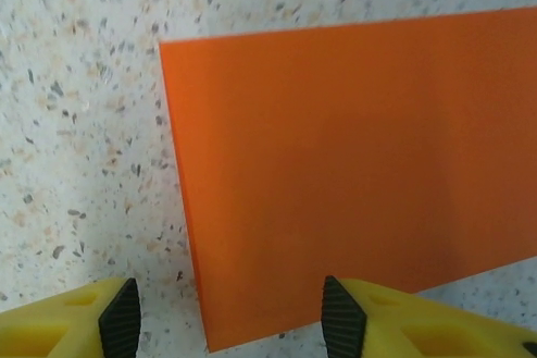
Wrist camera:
Operator: Horizontal and vertical move so the jaws point at the orange paper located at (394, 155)?
Robot: 57 millimeters to the right / 2 millimeters up
Operator: how far in front of the tool tip is the orange paper, along the approach
Robot: 64 millimeters
